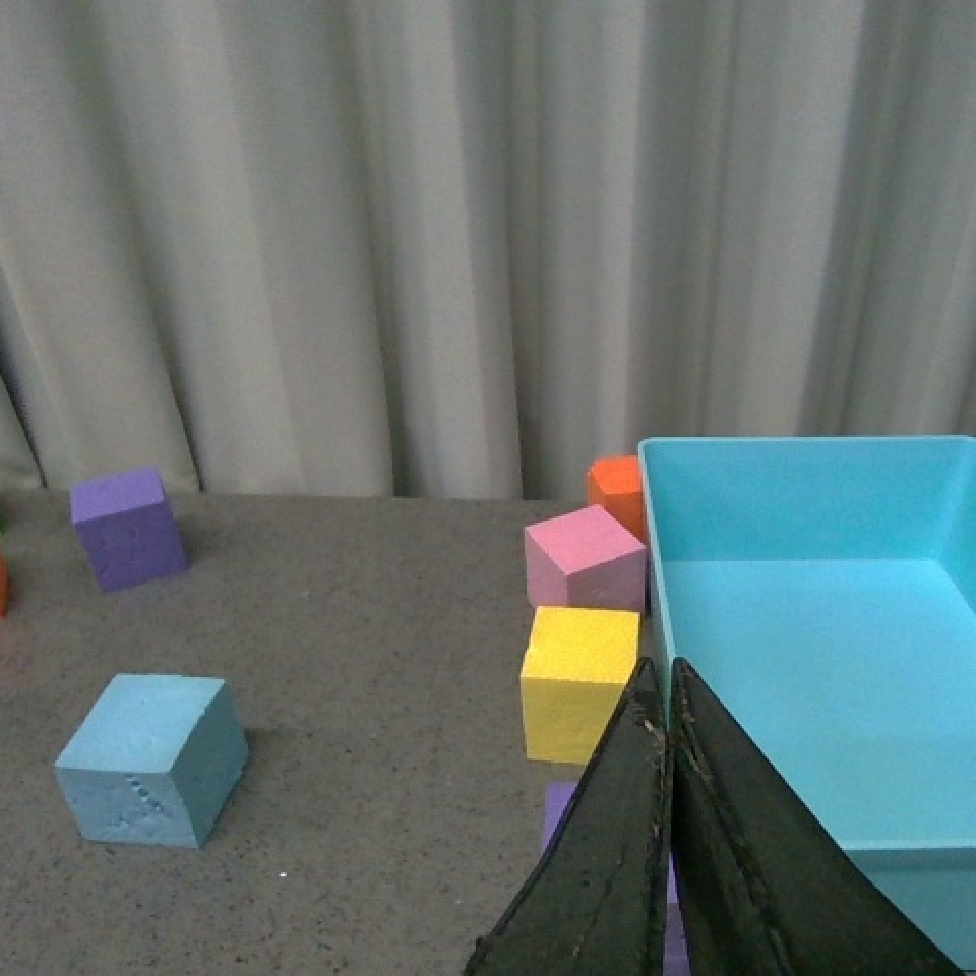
Query: Measuring horizontal pixel position from the image's left edge, is the purple cube at column 123, row 519 nearer to that edge than the yellow cube at column 580, row 659?
Result: yes
Query: If the purple cube at column 123, row 519 were shoved to the right across the picture, would it head toward the edge or the middle?
Result: the middle
Query: If the pink cube at column 584, row 560 drifted to the left in the image, would it gain clearance from the marked blue block at column 151, row 767?
Result: no
Query: If someone meant to list the yellow cube at column 580, row 659 and the marked blue block at column 151, row 767 from left to right but mistakenly went right to left, which would they name first, the yellow cube at column 580, row 659 or the marked blue block at column 151, row 767?
Result: the yellow cube
